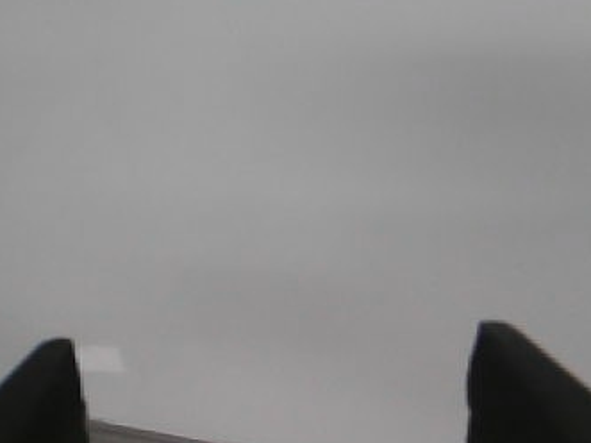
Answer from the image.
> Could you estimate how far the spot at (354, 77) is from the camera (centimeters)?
About 29.6 centimeters.
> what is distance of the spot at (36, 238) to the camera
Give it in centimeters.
About 33.0 centimeters.
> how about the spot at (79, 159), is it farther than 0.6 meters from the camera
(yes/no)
No.
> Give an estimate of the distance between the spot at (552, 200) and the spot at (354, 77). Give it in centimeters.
About 7.6 centimeters.
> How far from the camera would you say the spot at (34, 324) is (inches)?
About 13.1 inches.
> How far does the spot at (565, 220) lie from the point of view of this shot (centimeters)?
About 27.6 centimeters.
